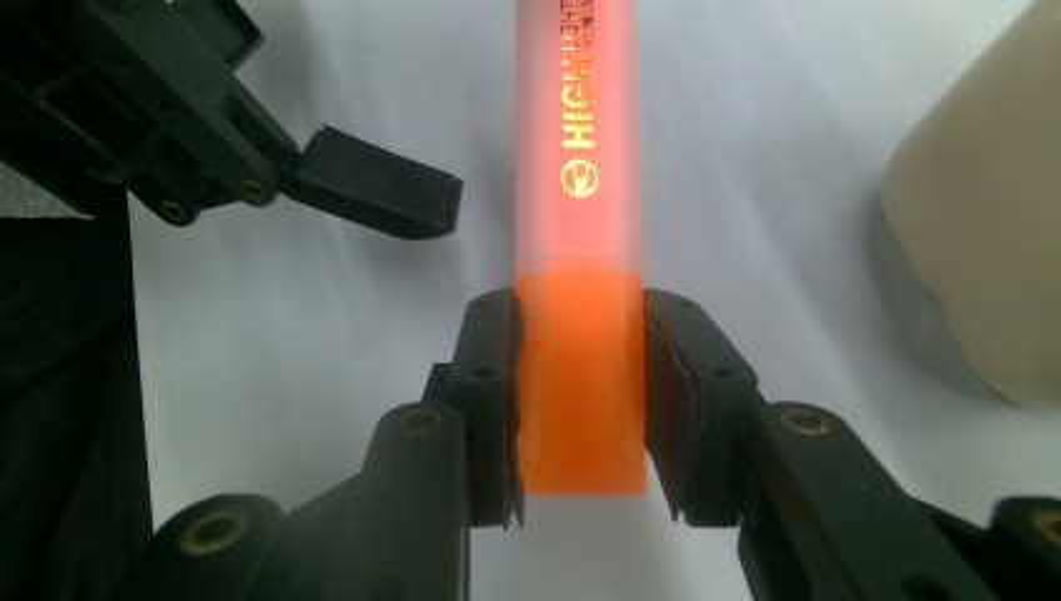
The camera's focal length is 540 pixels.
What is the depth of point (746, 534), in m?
0.070
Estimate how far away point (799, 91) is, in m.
0.176
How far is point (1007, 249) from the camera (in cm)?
11.5
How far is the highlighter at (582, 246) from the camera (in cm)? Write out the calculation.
Real size ≈ 1.9 cm
Edge pixels: (518, 248), (638, 246)
Apparent size = √((638 - 518)² + (248 - 246)²) = 120 px
Distance = focal length · real size / apparent size = 540 · 1.9 / 120 = 8.6 cm
